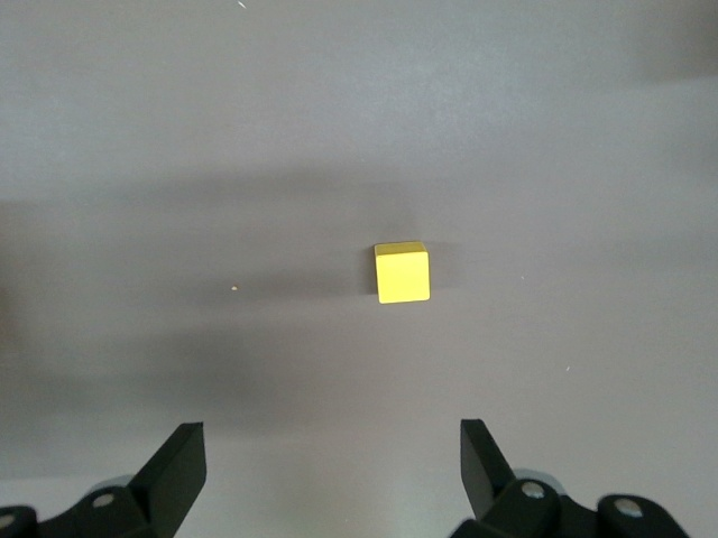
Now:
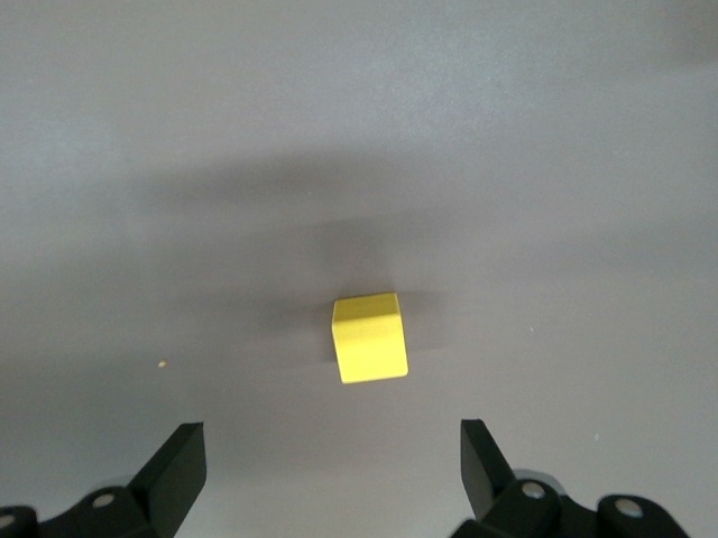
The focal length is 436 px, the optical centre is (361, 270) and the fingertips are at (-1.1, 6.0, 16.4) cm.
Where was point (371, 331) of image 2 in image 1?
[404, 263]
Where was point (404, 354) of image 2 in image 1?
[427, 282]
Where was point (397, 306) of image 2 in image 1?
[424, 247]
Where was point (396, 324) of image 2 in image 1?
[423, 259]
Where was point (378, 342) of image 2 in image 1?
[409, 271]
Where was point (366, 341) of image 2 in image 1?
[399, 270]
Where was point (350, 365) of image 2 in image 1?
[386, 289]
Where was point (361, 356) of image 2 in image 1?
[395, 282]
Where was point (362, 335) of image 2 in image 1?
[398, 265]
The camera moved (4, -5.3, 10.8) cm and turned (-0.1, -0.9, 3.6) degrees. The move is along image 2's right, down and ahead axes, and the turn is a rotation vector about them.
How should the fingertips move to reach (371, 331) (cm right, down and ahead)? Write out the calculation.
Same point in image 1: (404, 263)
Lens distortion: small
Corrected for the turn = (404, 263) rotated by (0.1, 0.9, -3.6) degrees = (410, 259)
Disparity in y = 259 - 331 = -72 px
Pixels from centre = 259 - 270 = -11 px
Depth = (focal length · move down - pixels from centre · move ahead) / disparity = (436 · (-5.3) - (-11) · 10.8) / (-72) = (-2310.8 - (-118.8)) / (-72) = -2192 / (-72) = 30.4 cm
Right of the camera = (x - centre x) · depth / focal length = (371 - 361) · 30.4 / 436 = 0.7 cm
Down from the camera = (y - centre y) · depth / focal length = (331 - 270) · 30.4 / 436 = 4.3 cm
Offset = (right, down, depth) - fingertips = (0.7, 4.3, 30.4) - (-1.1, 6.0, 16.4) = (1.8, -1.7, 14.0) cm
Between the fingers? no
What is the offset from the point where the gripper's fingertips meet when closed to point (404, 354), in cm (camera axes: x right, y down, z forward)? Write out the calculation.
Same point in image 1: (427, 282)
Lens distortion: small
Corrected for the turn = (427, 282) rotated by (0.1, 0.9, -3.6) degrees = (435, 277)
Disparity in y = 277 - 354 = -77 px
Pixels from centre = 277 - 270 = 7 px
Depth = (focal length · move down - pixels from centre · move ahead) / disparity = (436 · (-5.3) - 7 · 10.8) / (-77) = (-2310.8 - 75.6) / (-77) = -2386.4 / (-77) = 31.0 cm
Right of the camera = (x - centre x) · depth / focal length = (404 - 361) · 31.0 / 436 = 3.1 cm
Down from the camera = (y - centre y) · depth / focal length = (354 - 270) · 31.0 / 436 = 6.0 cm
Offset = (right, down, depth) - fingertips = (3.1, 6.0, 31.0) - (-1.1, 6.0, 16.4) = (4.2, 0.0, 14.6) cm
Between the fingers? no
